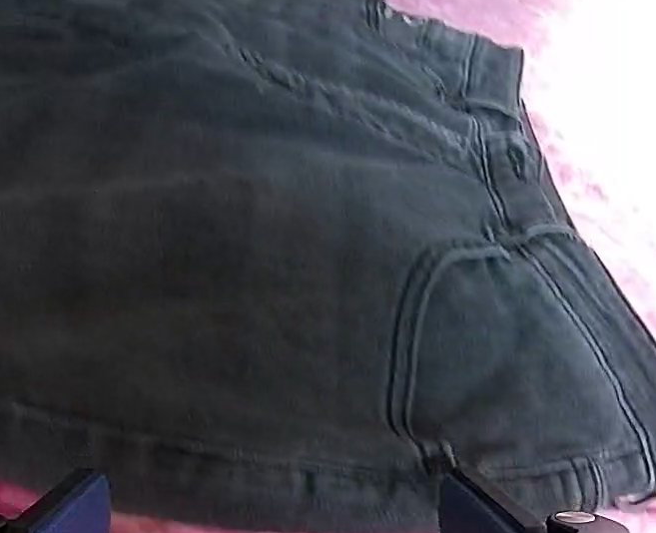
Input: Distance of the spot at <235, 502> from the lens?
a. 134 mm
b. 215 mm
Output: b
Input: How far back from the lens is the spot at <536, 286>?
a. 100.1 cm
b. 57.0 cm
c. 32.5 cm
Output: c
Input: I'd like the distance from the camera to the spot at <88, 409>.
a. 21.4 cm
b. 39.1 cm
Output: a
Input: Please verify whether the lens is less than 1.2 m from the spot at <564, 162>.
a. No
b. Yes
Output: b
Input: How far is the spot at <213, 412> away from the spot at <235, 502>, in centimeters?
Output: 2.9 cm
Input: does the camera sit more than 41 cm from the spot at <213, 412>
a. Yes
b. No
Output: b
